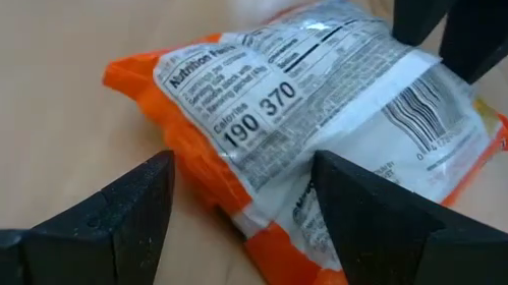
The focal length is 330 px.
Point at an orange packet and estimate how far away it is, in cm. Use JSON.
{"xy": [322, 122], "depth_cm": 11.0}
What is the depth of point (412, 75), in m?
0.12
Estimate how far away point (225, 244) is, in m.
0.11
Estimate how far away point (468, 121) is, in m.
0.12
